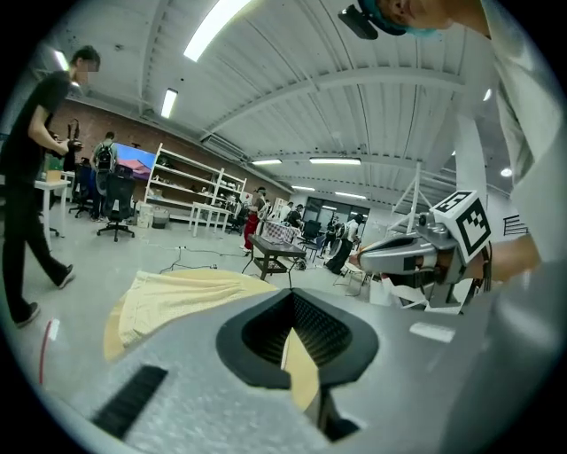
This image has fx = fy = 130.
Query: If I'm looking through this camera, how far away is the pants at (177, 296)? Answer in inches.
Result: Measured from the camera, the pants at (177, 296) is 11.6 in away.
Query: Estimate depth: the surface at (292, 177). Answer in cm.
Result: The distance from the camera to the surface at (292, 177) is 578.4 cm.
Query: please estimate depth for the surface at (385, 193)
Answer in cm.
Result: From where the picture was taken, the surface at (385, 193) is about 395.8 cm away.
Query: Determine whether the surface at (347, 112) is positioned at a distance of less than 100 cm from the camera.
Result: No.
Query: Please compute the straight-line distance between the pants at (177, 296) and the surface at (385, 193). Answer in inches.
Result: The vector from the pants at (177, 296) to the surface at (385, 193) has a length of 211.1 in.
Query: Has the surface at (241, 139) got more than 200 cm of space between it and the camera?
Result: Yes.
